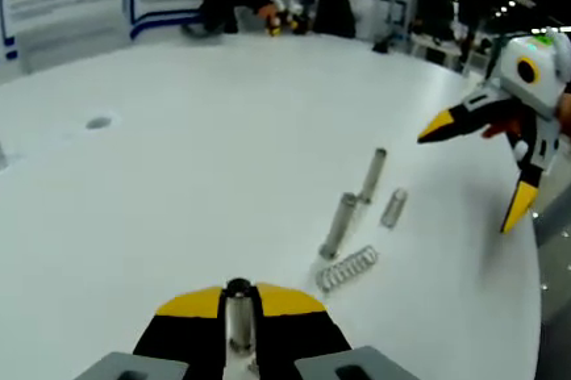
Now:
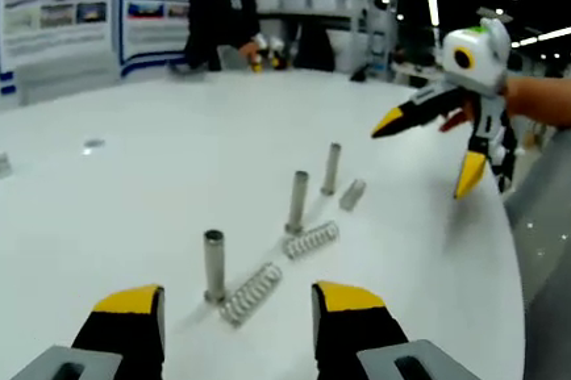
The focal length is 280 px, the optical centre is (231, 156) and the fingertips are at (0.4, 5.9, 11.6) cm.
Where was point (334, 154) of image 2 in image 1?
[379, 161]
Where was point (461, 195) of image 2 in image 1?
[508, 228]
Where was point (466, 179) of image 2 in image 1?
[516, 212]
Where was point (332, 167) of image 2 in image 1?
[374, 175]
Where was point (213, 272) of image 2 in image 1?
[241, 323]
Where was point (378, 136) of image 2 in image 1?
[424, 141]
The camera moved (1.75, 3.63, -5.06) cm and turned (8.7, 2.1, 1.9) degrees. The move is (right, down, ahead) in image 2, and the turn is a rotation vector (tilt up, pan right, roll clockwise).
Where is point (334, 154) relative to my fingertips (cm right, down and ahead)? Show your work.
In image 1: (379, 161)
Lens distortion: noticeable, but triangulation still works here
Corrected for the turn = (379, 161) rotated by (-8.7, -2.1, -1.9) degrees = (369, 199)
Parallax in y = 199 - 154 = 45 px
Pixels from centre = 199 - 156 = 43 px
Depth = (focal length · move down - pixels from centre · move ahead) / parallax = (280 · 3.63 - 43 · (-5.06)) / 45 = (1016.4 - (-217.58)) / 45 = 1233.98 / 45 = 27.4 cm
Right of the camera ≈ 10.6 cm
Down from the camera ≈ -0.2 cm
Offset = (right, down, depth) - fingertips = (10.6, -0.2, 27.4) - (0.4, 5.9, 11.6) = (10.2, -6.1, 15.8) cm
If I closed now, would that point be between the fingertips? no
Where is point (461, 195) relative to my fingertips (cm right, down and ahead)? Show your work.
In image 1: (508, 228)
Lens distortion: too large to triangulate
Depth ≈ 18.1 cm
Right of the camera ≈ 20.0 cm
Down from the camera ≈ 3.4 cm
Offset = (right, down, depth) - fingertips = (20.0, 3.4, 18.1) - (0.4, 5.9, 11.6) = (19.6, -2.5, 6.5) cm
If I closed now, would that point be between the fingertips? no
